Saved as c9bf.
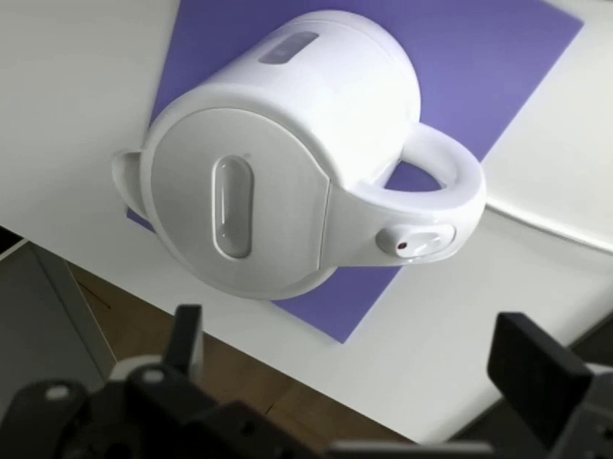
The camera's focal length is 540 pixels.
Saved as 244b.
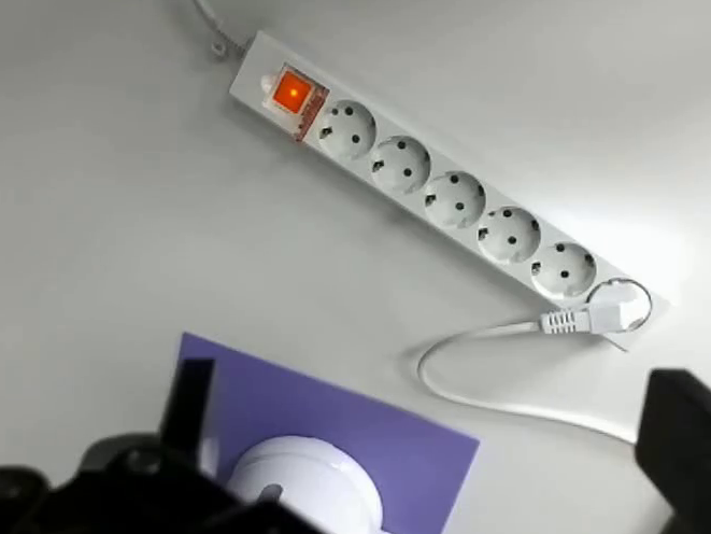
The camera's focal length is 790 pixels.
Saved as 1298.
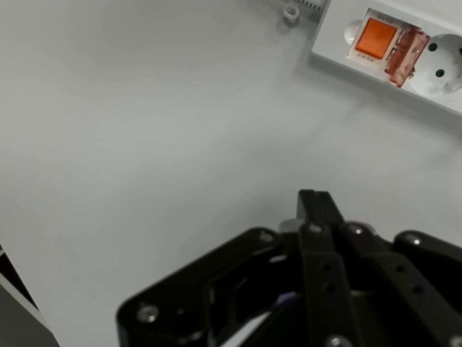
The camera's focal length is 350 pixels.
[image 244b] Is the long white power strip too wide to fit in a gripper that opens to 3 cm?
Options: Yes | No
Yes
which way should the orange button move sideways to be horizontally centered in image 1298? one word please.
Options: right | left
left
